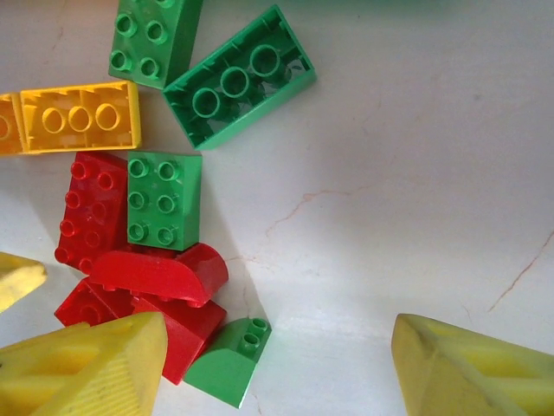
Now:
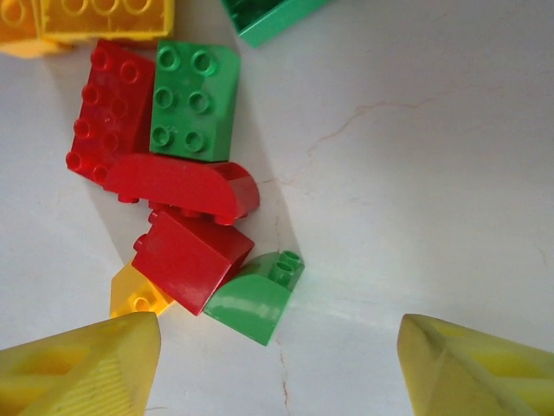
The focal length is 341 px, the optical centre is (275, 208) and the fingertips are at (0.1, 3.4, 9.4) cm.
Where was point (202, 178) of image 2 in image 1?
[174, 271]
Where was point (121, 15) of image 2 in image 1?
[95, 132]
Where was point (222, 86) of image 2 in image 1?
[185, 188]
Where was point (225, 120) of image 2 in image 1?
[191, 214]
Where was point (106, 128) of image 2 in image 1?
[88, 227]
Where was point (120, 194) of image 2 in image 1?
[105, 284]
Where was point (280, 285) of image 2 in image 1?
[246, 358]
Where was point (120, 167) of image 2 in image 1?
[104, 262]
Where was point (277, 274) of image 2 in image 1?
[244, 346]
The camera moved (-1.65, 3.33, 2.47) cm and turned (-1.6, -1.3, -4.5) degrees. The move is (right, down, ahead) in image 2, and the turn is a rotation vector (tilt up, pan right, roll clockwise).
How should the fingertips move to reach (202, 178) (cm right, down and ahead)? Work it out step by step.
Same point in image 1: (174, 271)
Lens distortion: small
Without the rotation = (174, 271) rotated by (1.6, 1.3, 4.5) degrees = (179, 253)
Disparity in y = 253 - 178 = 75 px
Pixels from centre = 253 - 208 = 45 px
Depth = (focal length * move down - pixels from centre * move ahead) / disparity = (341 * 3.33 - 45 * 2.47) / 75 = (1135.53 - 111.15) / 75 = 1024.38 / 75 = 13.7 cm
Right of the camera = (x - centre x) * depth / focal length = (202 - 275) * 13.7 / 341 = -2.9 cm
Down from the camera = (y - centre y) * depth / focal length = (178 - 208) * 13.7 / 341 = -1.2 cm
From the fingertips = (right, down, depth) - fingertips = (-2.9, -1.2, 13.7) - (0.1, 3.4, 9.4) = (-3.0, -4.6, 4.3) cm
Between the fingers? no
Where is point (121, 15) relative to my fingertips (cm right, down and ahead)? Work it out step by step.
Same point in image 1: (95, 132)
Lens distortion: small
Without the rotation = (95, 132) rotated by (1.6, 1.3, 4.5) degrees = (110, 109)
Disparity in y = 109 - 15 = 94 px
Pixels from centre = 109 - 208 = -99 px
Depth = (focal length * move down - pixels from centre * move ahead) / disparity = (341 * 3.33 - (-99) * 2.47) / 94 = (1135.53 - (-244.53)) / 94 = 1380.06 / 94 = 14.7 cm
Right of the camera = (x - centre x) * depth / focal length = (121 - 275) * 14.7 / 341 = -6.6 cm
Down from the camera = (y - centre y) * depth / focal length = (15 - 208) * 14.7 / 341 = -8.3 cm
From the fingertips = (right, down, depth) - fingertips = (-6.6, -8.3, 14.7) - (0.1, 3.4, 9.4) = (-6.7, -11.7, 5.3) cm
Between the fingers? no
